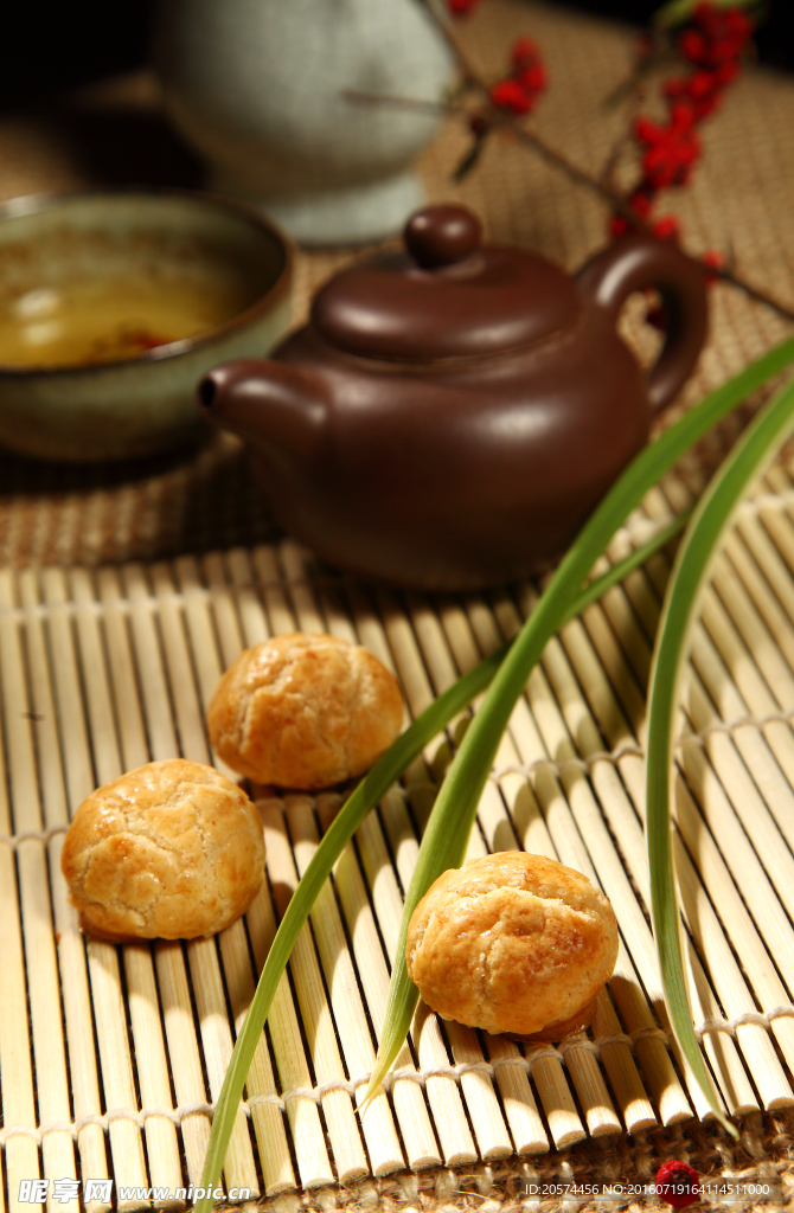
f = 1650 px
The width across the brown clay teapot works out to 12 centimetres.
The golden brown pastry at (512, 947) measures 4 centimetres across.
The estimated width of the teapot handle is 3 centimetres.
